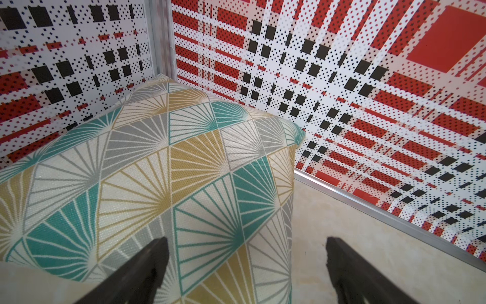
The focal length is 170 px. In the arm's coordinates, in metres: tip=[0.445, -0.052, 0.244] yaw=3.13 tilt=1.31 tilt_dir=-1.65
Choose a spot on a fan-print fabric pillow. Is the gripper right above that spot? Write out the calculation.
Fan-print fabric pillow: pixel (178, 167)
Spot straight below the gripper: (221, 286)
Offset right in the image ≈ -0.064 m
Offset up in the image ≈ 0.096 m
Image right, in the arm's axes = (cos(yaw), sin(yaw)) = (cos(3.13), sin(3.13)) = (-1.000, 0.012)
Image up, in the arm's axes = (-sin(yaw), cos(yaw)) = (-0.012, -1.000)
Move = offset right × image right + offset up × image up = -0.064 × (-1.000, 0.012) + 0.096 × (-0.012, -1.000) = (0.063, -0.097) m
New position = tip + move = (0.445, -0.052) + (0.063, -0.097) = (0.508, -0.149) m
Length of the move = √(0.063² + (-0.097)²) = 0.116 m
Lined up (within 0.02 m)? 0.116 ≥ 0.02, so no
